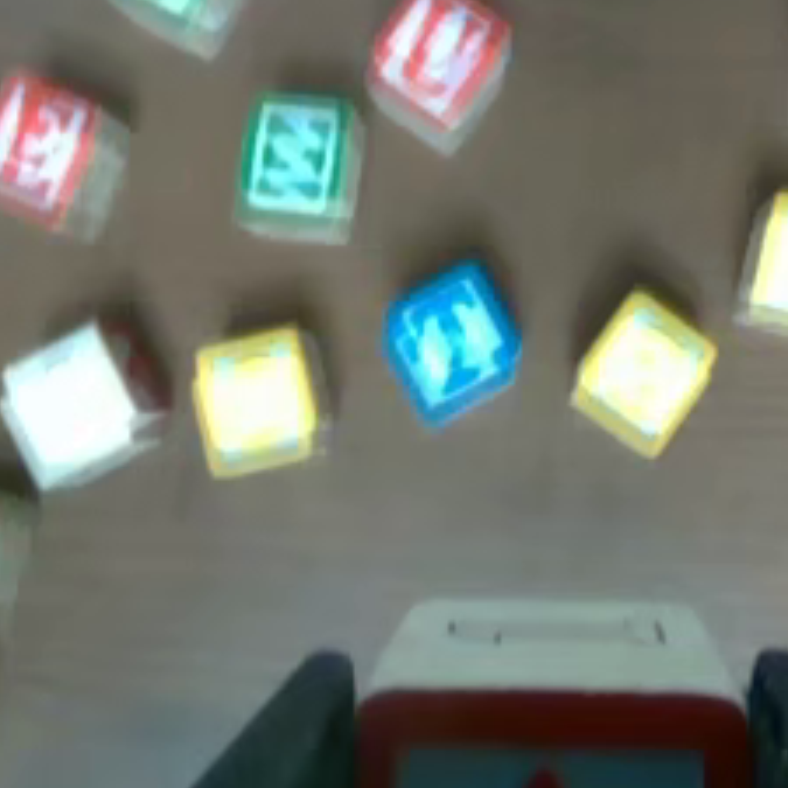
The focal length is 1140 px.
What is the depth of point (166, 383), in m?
0.350
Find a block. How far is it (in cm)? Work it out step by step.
Location: (446, 334)
Opposite edges: (423, 286), (483, 405)
Span in pixels = sqrt((483 - 423)^2 + (405 - 286)^2) = 133 px
Physical span ≈ 3.8 cm
Distance from the camera = focal length * physical span / span in pixels = 1140 * 3.8 / 133 = 32.6 cm
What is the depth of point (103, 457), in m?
0.325
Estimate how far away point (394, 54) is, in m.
0.327
